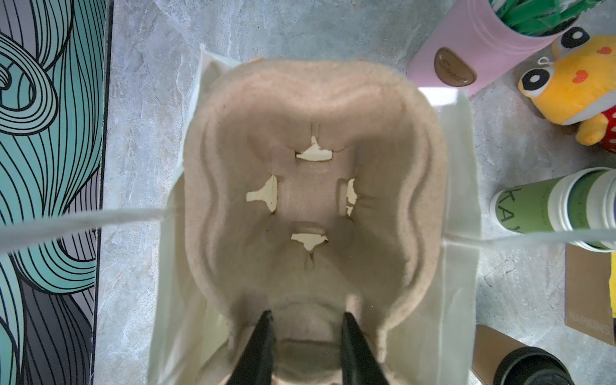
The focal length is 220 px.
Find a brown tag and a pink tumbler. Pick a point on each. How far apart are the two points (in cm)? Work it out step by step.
Brown tag: pixel (456, 74), depth ≈ 27.1 cm
Pink tumbler: pixel (473, 48), depth ≈ 23.7 cm
Difference across the image ≈ 1.0 cm
Depth difference = 27.1 − 23.7 = 3.4 cm
Total distance = √(difference across the image² + depth difference²) = √(1.0² + 3.4²) = 3.5 cm
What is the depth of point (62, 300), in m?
0.343
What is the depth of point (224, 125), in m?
0.089
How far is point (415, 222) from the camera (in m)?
0.085
